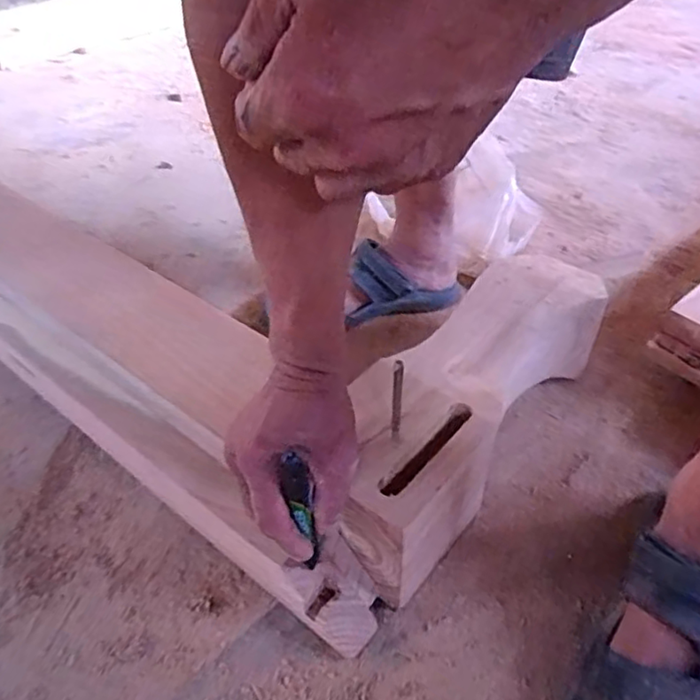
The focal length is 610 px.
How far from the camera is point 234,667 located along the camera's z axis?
1.563 feet

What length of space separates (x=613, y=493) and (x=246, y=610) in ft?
1.172

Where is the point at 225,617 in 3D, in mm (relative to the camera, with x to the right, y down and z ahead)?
(-105, 226, 516)

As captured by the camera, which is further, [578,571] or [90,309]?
[90,309]

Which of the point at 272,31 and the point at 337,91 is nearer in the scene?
the point at 337,91

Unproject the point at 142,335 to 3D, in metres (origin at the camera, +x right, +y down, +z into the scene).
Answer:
(-0.239, -0.017, 0.707)

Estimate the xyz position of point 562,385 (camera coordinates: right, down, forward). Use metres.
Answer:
(0.245, 0.040, 0.696)

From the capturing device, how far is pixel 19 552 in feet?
1.880

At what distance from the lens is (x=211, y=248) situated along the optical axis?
3.237 feet

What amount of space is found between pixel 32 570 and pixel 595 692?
0.484 meters

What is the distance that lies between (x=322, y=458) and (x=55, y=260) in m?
0.632

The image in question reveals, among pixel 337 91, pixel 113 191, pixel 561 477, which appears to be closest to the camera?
pixel 337 91

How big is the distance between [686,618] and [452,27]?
1.391ft

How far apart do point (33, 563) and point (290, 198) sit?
43.5 centimetres

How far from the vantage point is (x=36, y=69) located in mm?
1680

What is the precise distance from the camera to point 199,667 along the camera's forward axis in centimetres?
48.2

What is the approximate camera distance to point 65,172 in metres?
1.166

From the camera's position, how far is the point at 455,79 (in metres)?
0.203

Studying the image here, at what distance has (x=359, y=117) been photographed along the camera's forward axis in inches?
8.19

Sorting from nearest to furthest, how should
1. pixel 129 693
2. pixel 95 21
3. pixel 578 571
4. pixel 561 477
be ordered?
pixel 129 693 < pixel 578 571 < pixel 561 477 < pixel 95 21

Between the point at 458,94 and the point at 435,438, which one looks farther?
the point at 435,438

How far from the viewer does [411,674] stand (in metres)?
0.464

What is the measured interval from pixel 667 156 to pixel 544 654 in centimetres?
104.8
